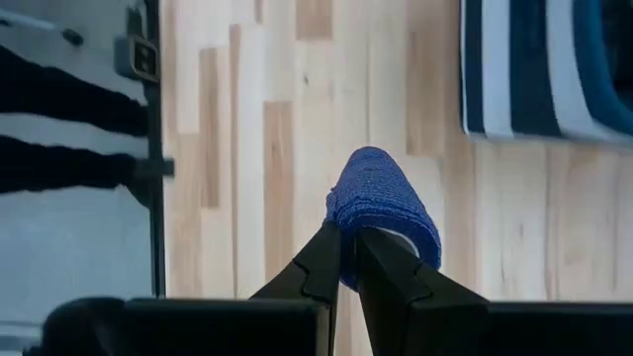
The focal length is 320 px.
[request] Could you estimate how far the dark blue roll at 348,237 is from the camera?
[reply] It's 100 millimetres away.
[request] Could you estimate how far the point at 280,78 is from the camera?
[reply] It's 406 millimetres away.
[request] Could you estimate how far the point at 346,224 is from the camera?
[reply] It's 100 millimetres away.
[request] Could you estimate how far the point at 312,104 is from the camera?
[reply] It's 401 millimetres away.
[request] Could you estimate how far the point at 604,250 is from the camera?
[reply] It's 359 millimetres away.
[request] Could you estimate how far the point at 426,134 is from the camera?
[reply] It's 384 millimetres away.
